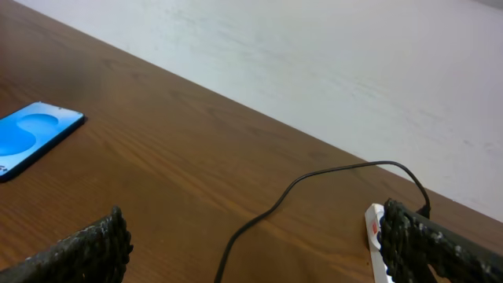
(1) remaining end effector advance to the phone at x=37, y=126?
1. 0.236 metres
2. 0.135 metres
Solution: 1
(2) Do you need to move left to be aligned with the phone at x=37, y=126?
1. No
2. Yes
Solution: 2
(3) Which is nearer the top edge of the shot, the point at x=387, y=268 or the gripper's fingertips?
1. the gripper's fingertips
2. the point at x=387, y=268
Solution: 1
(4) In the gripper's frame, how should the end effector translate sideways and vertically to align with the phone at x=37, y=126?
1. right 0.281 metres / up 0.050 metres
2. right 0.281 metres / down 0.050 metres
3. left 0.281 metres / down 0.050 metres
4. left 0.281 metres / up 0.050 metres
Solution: 3
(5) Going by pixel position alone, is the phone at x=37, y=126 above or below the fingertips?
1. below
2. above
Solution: 2
